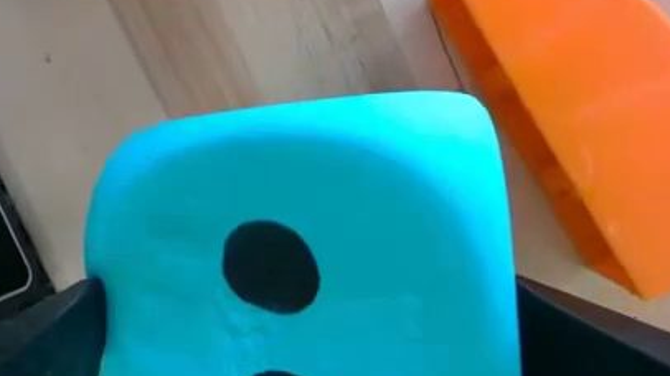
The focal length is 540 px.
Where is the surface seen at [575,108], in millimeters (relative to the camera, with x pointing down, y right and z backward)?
(-15, 46, -114)

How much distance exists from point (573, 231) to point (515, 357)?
65mm

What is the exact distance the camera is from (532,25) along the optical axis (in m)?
0.112

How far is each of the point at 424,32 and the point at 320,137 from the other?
2.79 inches

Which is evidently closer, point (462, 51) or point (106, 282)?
point (106, 282)

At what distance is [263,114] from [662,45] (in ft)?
0.259

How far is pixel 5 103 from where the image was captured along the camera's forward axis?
14.3cm

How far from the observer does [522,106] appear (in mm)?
117

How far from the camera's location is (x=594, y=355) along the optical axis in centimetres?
8.4

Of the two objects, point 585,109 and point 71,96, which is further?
point 71,96

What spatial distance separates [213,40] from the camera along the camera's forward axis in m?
0.142

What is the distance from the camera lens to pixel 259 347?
0.087m

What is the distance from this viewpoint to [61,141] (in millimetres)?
145

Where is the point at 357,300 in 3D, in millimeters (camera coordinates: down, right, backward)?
(18, 3, -84)

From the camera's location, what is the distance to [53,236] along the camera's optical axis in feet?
0.486

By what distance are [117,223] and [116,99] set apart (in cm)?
6.7

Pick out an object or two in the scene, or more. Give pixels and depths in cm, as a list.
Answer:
- orange block (609,137): 11.4 cm

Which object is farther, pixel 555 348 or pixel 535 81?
pixel 535 81
